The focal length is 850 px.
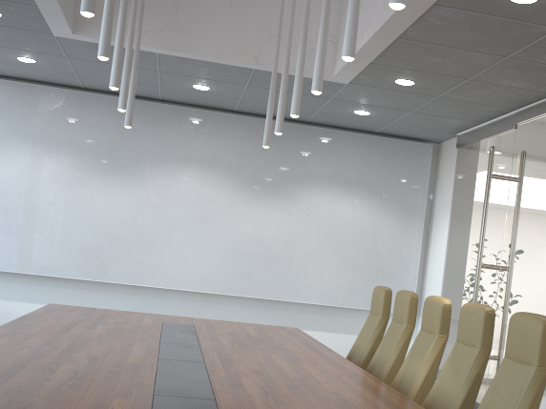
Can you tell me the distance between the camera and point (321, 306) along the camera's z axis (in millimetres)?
12018

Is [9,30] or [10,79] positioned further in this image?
[10,79]

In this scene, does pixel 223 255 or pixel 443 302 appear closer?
pixel 443 302

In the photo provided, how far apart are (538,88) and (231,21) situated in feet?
10.4

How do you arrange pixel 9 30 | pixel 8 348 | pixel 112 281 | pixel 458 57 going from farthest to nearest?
1. pixel 112 281
2. pixel 9 30
3. pixel 458 57
4. pixel 8 348

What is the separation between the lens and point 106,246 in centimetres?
1152

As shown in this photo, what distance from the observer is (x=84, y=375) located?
13.1 feet

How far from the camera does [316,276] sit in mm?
11825

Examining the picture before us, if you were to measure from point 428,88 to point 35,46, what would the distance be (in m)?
4.20

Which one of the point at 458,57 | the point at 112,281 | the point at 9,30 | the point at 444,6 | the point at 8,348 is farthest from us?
the point at 112,281

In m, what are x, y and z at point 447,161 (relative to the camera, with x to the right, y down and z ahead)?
(2.45, -0.61, 11.82)

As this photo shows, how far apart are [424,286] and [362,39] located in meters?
5.42

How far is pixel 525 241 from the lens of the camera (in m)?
8.66

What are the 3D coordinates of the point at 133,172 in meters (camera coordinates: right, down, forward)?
(-1.85, -0.42, 11.61)

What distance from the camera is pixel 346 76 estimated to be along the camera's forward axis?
880 centimetres

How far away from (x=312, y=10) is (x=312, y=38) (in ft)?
0.97

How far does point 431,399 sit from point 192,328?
7.93ft

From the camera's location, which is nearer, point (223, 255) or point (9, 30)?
point (9, 30)

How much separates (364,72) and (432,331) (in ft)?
11.8

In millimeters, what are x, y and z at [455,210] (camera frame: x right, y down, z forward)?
(2416, 71, 11059)

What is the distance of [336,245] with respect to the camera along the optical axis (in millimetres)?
11883

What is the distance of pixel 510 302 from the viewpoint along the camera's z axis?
8.83 metres

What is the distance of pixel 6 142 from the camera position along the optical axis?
1144 cm
